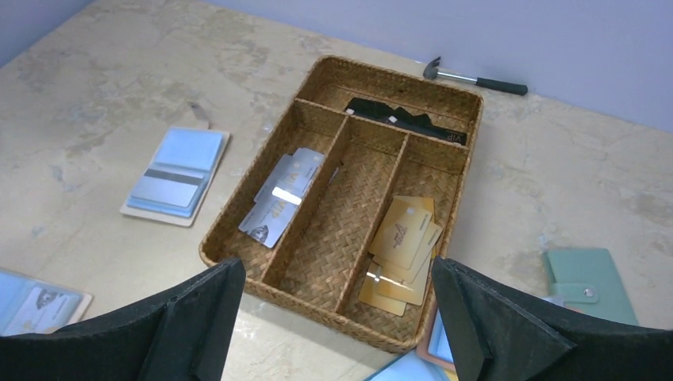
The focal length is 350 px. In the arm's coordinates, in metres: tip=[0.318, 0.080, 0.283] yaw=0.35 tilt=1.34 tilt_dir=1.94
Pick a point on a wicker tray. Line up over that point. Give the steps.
Wicker tray: at (307, 273)
Where the gripper would land: (349, 370)
Gap right in the picture ~ -0.049 m
Gap up in the picture ~ 0.106 m
Picture right, in the arm's axes = (cos(yaw), sin(yaw)) = (cos(0.35), sin(0.35)) = (0.939, 0.343)
Picture up, in the arm's axes = (-sin(yaw), cos(yaw)) = (-0.343, 0.939)
Move = gap right * picture right + gap up * picture up = -0.049 * (0.939, 0.343) + 0.106 * (-0.343, 0.939) = (-0.082, 0.083) m
Target = tip + move = (0.318, 0.080) + (-0.082, 0.083) = (0.236, 0.163) m
Distance to move = sqrt((-0.082)**2 + 0.083**2) = 0.117 m
Lined up before the move (within 0.02 m)? 0.117 >= 0.02, so no
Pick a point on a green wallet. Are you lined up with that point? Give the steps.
Green wallet: at (582, 275)
Where the gripper would land: (349, 370)
Gap right in the picture ~ 0.269 m
Gap up in the picture ~ 0.089 m
Picture right, in the arm's axes = (cos(yaw), sin(yaw)) = (cos(0.35), sin(0.35)) = (0.939, 0.343)
Picture up, in the arm's axes = (-sin(yaw), cos(yaw)) = (-0.343, 0.939)
Move = gap right * picture right + gap up * picture up = 0.269 * (0.939, 0.343) + 0.089 * (-0.343, 0.939) = (0.222, 0.176) m
Target = tip + move = (0.318, 0.080) + (0.222, 0.176) = (0.540, 0.256) m
Distance to move = sqrt(0.222**2 + 0.176**2) = 0.283 m
Lined up (within 0.02 m)? 0.283 >= 0.02, so no
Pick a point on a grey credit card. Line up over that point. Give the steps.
Grey credit card: at (162, 186)
Where the gripper would land: (349, 370)
Gap right in the picture ~ -0.255 m
Gap up in the picture ~ 0.228 m
Picture right, in the arm's axes = (cos(yaw), sin(yaw)) = (cos(0.35), sin(0.35)) = (0.939, 0.343)
Picture up, in the arm's axes = (-sin(yaw), cos(yaw)) = (-0.343, 0.939)
Move = gap right * picture right + gap up * picture up = -0.255 * (0.939, 0.343) + 0.228 * (-0.343, 0.939) = (-0.318, 0.127) m
Target = tip + move = (0.318, 0.080) + (-0.318, 0.127) = (0.000, 0.207) m
Distance to move = sqrt((-0.318)**2 + 0.127**2) = 0.342 m
Lined up before the move (within 0.02 m)? 0.342 >= 0.02, so no
